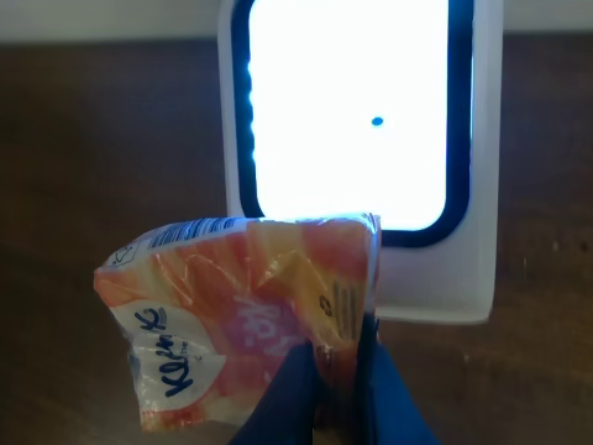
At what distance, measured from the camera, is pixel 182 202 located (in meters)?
0.24

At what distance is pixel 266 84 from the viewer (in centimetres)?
13.0

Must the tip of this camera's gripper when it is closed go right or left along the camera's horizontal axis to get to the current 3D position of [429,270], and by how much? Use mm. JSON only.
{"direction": "right", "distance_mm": 31}

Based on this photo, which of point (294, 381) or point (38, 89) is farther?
point (38, 89)

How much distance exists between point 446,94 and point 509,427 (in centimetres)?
13.2

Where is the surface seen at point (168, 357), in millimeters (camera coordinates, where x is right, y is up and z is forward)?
(-38, -41, 125)

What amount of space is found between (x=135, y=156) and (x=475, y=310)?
0.735 feet

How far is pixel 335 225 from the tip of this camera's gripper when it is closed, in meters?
0.04

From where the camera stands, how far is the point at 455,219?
4.37 inches

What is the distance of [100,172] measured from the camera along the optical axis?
0.895ft

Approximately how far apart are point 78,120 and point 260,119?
0.707ft

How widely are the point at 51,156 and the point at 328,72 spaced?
251 mm

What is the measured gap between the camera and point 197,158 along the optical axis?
0.24m

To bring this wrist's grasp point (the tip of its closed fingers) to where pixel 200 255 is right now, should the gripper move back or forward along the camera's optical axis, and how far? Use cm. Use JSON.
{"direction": "forward", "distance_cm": 2.1}

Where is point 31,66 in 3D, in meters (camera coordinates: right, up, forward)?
(-0.204, 0.121, 0.327)

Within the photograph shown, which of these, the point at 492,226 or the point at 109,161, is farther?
the point at 109,161

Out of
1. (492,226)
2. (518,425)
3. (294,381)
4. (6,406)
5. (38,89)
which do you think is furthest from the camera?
(38,89)

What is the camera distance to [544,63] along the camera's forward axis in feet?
0.56

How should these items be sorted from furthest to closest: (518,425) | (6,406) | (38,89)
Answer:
(38,89) > (6,406) > (518,425)

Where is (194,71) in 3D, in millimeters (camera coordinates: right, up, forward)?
(-63, 95, 257)

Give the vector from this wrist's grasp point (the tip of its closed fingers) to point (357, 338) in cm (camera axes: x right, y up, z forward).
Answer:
(0.7, 0.6, 0.5)

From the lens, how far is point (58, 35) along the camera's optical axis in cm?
30.3

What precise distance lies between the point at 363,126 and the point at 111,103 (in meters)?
0.22

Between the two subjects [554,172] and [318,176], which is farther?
[554,172]

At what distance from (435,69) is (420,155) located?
0.079 feet

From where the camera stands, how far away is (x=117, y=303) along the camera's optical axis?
12.5cm

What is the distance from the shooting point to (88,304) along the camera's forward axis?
25.4 cm
